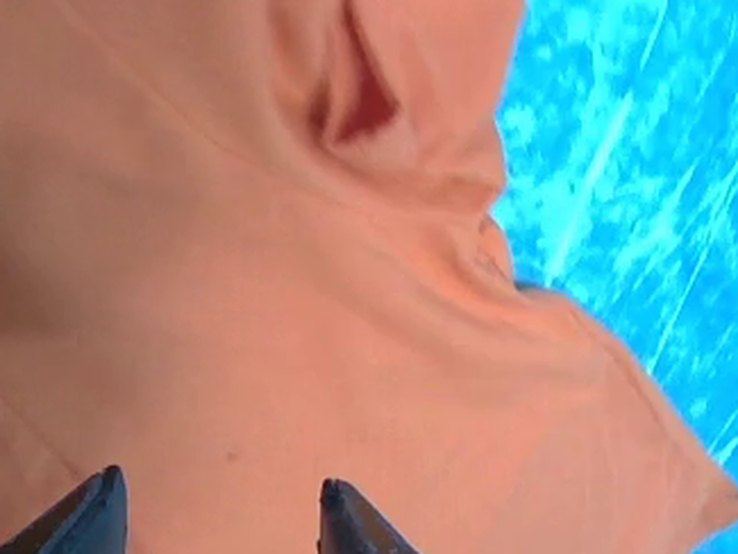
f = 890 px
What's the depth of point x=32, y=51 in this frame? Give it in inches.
6.3 in
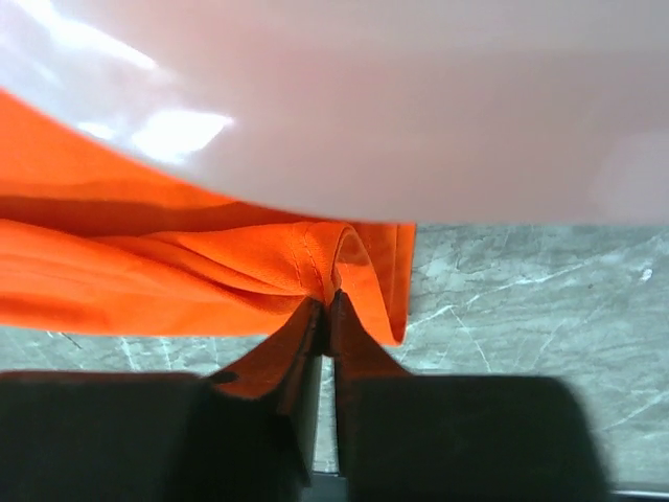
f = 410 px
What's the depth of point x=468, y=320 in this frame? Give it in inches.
8.3 in
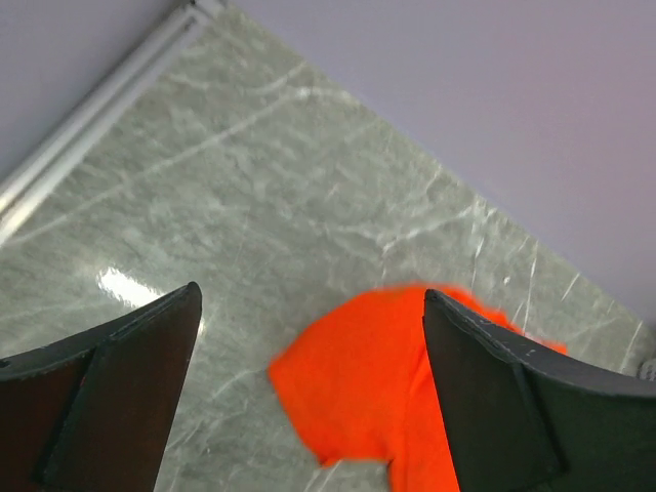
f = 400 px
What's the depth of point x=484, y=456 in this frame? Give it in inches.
3.6 in
